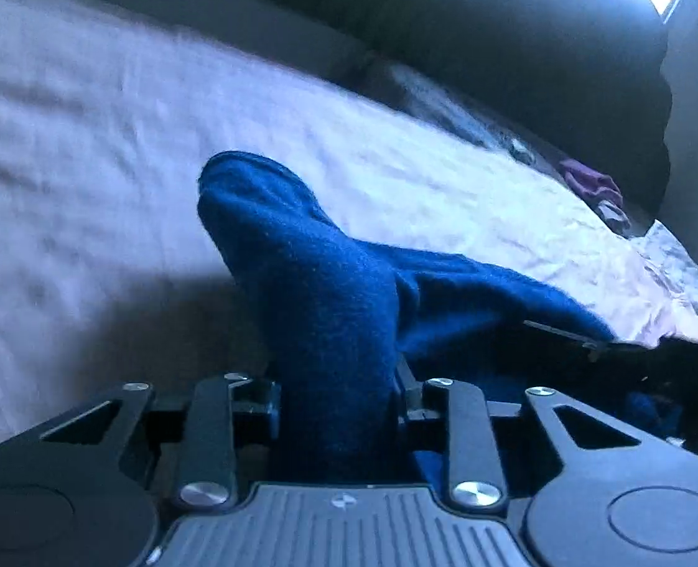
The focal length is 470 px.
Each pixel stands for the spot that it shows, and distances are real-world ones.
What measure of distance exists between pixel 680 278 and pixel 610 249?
46.9cm

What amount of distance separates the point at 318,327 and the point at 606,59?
6.193 ft

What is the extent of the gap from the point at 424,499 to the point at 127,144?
0.955ft

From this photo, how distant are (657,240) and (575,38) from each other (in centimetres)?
84.8

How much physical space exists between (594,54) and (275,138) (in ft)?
5.345

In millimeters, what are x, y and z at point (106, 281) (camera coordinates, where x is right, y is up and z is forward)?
(-111, 0, 192)

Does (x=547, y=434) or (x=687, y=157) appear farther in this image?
(x=687, y=157)

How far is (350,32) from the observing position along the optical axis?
1288 mm

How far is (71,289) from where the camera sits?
0.178 meters

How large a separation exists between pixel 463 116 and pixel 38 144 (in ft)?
3.266

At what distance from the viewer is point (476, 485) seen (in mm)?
66

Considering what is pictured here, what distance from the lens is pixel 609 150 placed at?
5.657ft

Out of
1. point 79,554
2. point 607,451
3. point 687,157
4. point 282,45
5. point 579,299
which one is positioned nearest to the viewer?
point 79,554

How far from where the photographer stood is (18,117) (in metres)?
0.232

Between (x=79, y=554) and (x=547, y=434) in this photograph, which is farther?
(x=547, y=434)

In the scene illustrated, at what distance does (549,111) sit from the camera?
1.562 m

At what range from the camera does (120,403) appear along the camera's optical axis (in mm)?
86

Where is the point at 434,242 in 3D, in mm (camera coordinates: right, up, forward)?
(73, 35, 392)

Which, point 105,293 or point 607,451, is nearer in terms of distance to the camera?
point 607,451

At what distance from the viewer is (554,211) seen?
0.687m

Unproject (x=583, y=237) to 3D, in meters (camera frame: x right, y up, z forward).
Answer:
(0.370, 0.068, 0.663)

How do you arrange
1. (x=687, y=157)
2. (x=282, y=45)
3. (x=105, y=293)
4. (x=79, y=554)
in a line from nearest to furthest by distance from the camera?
(x=79, y=554), (x=105, y=293), (x=282, y=45), (x=687, y=157)

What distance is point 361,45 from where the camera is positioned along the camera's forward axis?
132.1 cm
